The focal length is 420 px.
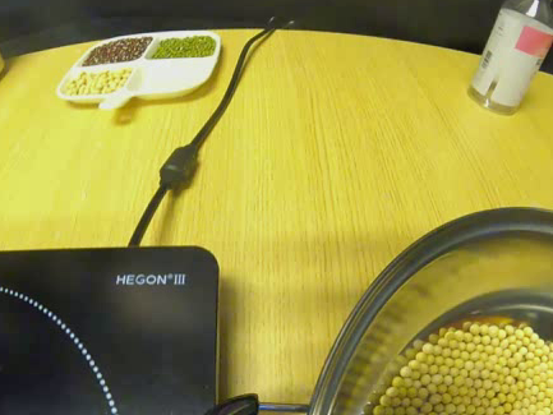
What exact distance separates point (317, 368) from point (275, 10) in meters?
0.46

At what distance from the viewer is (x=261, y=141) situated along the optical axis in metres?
0.32

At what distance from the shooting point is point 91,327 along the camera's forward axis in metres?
0.16

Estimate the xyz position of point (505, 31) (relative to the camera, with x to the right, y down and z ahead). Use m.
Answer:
(0.223, -0.213, 0.328)

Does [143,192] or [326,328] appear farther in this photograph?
[143,192]

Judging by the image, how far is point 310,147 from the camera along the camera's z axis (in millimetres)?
319

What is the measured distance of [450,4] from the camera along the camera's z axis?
1.366 ft

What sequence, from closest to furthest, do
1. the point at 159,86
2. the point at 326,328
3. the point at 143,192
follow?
1. the point at 326,328
2. the point at 143,192
3. the point at 159,86

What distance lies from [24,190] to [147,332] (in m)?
0.20

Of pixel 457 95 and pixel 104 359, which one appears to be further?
pixel 457 95

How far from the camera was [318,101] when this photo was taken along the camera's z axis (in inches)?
14.47

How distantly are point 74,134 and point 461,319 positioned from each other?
1.115 ft

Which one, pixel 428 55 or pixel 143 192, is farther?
pixel 428 55

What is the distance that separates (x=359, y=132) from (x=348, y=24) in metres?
0.24

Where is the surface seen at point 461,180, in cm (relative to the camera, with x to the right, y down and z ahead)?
(15.0, -3.1, 31.2)

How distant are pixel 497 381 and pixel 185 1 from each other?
536 mm

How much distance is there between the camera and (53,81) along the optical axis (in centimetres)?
40.6

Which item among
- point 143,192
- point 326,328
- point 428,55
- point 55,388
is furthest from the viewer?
point 428,55

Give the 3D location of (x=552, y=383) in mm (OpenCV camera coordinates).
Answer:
(163, 103, 176)

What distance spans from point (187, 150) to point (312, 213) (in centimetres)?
10.5

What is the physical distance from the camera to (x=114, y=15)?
0.46 m

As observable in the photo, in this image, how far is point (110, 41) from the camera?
0.44 metres

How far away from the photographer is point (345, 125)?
0.34 meters
